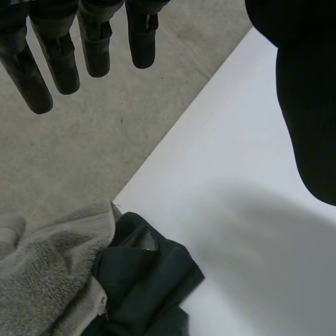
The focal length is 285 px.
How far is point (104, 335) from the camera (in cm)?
25.0
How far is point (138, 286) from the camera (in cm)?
27.1
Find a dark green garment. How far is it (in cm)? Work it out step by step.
Pixel: (138, 286)
Edge pixels: (95, 278), (180, 302)
Size in pixels = √((180 - 95)² + (302 - 278)²) = 88 px
Actual size ≈ 8.3 cm
Distance from the camera = focal length × actual size / size in pixels = 285 × 8.3 / 88 = 26.9 cm
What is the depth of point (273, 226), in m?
0.236
